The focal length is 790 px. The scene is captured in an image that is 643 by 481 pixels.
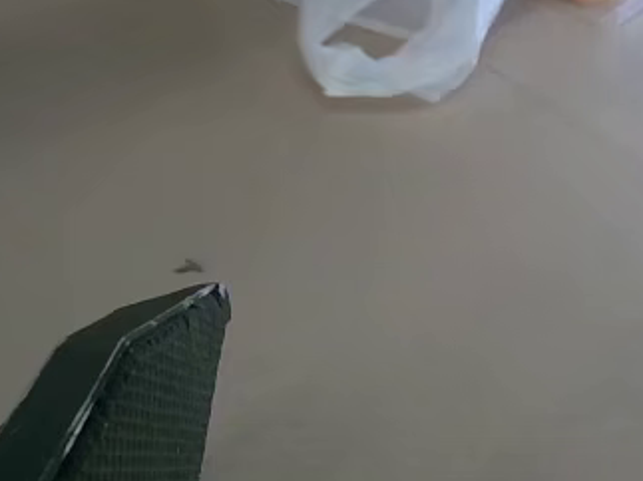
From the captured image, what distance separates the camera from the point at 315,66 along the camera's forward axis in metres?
0.34

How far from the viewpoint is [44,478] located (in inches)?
2.51

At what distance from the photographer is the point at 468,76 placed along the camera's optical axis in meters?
0.39

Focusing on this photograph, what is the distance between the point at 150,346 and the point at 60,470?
18 millimetres

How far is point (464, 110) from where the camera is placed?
1.186 feet

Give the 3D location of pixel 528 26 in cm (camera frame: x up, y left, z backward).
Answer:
(12.5, -12.0, -44.6)

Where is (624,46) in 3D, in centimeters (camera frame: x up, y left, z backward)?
(11.7, -18.1, -45.2)

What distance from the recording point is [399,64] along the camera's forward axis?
34.4 cm

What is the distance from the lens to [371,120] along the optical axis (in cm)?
34.1

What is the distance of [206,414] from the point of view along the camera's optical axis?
9.8 centimetres

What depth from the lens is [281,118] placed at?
1.085 feet

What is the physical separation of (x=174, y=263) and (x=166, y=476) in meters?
0.18

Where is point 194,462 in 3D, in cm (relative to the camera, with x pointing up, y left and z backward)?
(-2.5, 1.4, -9.2)

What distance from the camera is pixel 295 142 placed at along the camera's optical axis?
0.32m

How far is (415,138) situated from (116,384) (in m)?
0.28
